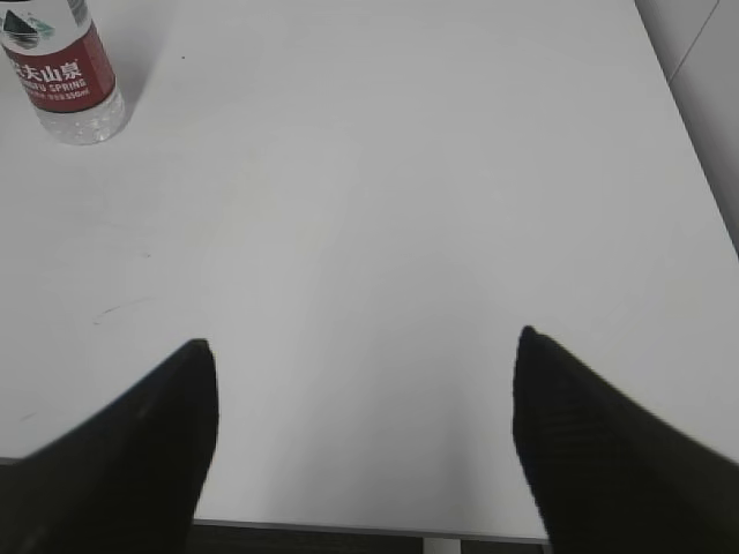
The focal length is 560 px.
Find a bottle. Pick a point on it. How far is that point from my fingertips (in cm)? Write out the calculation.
Where the fingertips would meet: at (366, 375), depth ≈ 12.1 cm
Bottle: at (65, 75), depth ≈ 36.4 cm
Ahead = object depth − fingertip depth = 36.4 − 12.1 = 24.3 cm
Right of the fingertips ≈ -19.4 cm
Down from the fingertips ≈ -14.1 cm
Distance = √(ahead² + right² + down²) = √(24.3² + (-19.4)² + (-14.1)²) = 34.1 cm
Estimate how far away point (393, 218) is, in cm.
41.0
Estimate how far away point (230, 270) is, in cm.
37.4
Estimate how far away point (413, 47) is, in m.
0.529
